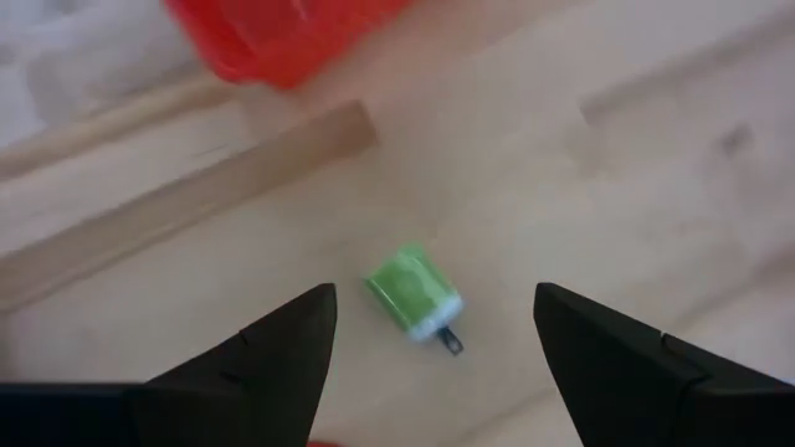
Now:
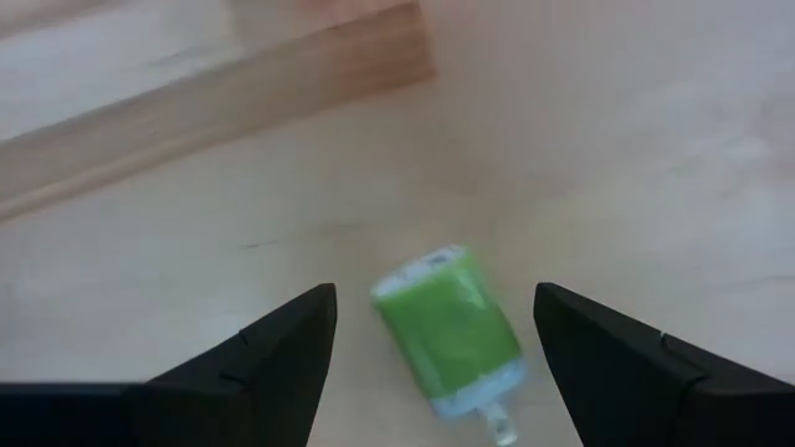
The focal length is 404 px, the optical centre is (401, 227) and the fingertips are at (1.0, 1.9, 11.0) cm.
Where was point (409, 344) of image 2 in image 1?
[388, 301]
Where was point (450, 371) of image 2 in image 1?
[414, 311]
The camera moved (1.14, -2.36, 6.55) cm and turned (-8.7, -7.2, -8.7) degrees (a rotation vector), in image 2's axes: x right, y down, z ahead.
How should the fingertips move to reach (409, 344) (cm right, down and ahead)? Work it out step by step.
In image 1: (388, 301)
Lens distortion: small
Without the rotation = (388, 301) rotated by (8.7, 7.2, 8.7) degrees = (432, 240)
Parallax in y = 240 - 344 = -104 px
Pixels from centre = 240 - 227 = 13 px
Depth = (focal length * move down - pixels from centre * move ahead) / parallax = (404 * (-2.36) - 13 * 6.55) / (-104) = (-953.44 - 85.15) / (-104) = -1038.59 / (-104) = 10.0 cm
Right of the camera = (x - centre x) * depth / focal length = (409 - 401) * 10.0 / 404 = 0.2 cm
Down from the camera = (y - centre y) * depth / focal length = (344 - 227) * 10.0 / 404 = 2.9 cm
From the fingertips = (right, down, depth) - fingertips = (0.2, 2.9, 10.0) - (1.0, 1.9, 11.0) = (-0.8, 1.0, -1.0) cm
Between the fingers? yes
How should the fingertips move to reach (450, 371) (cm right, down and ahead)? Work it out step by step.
In image 1: (414, 311)
Lens distortion: small
Without the rotation = (414, 311) rotated by (8.7, 7.2, 8.7) degrees = (456, 254)
Parallax in y = 254 - 371 = -117 px
Pixels from centre = 254 - 227 = 27 px
Depth = (focal length * move down - pixels from centre * move ahead) / parallax = (404 * (-2.36) - 27 * 6.55) / (-117) = (-953.44 - 176.85) / (-117) = -1130.29 / (-117) = 9.7 cm
Right of the camera = (x - centre x) * depth / focal length = (450 - 401) * 9.7 / 404 = 1.2 cm
Down from the camera = (y - centre y) * depth / focal length = (371 - 227) * 9.7 / 404 = 3.5 cm
From the fingertips = (right, down, depth) - fingertips = (1.2, 3.5, 9.7) - (1.0, 1.9, 11.0) = (0.2, 1.6, -1.3) cm
Between the fingers? maybe
